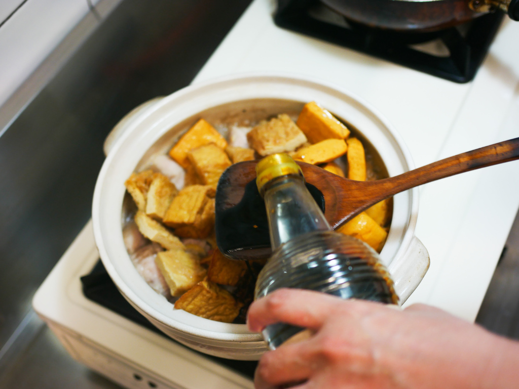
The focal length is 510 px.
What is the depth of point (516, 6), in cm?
43.7
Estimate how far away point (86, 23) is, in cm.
50.5
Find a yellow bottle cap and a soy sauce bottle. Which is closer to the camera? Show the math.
Yellow bottle cap: at (275, 168), depth ≈ 33.9 cm
Soy sauce bottle: at (310, 247), depth ≈ 28.9 cm
Compare the depths: 28.9 < 33.9
Closer to the camera: soy sauce bottle
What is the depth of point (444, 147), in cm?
47.7
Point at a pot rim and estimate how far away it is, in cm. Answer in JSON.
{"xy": [156, 129], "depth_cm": 45.1}
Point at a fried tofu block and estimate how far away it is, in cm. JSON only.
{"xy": [210, 302], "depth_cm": 38.6}
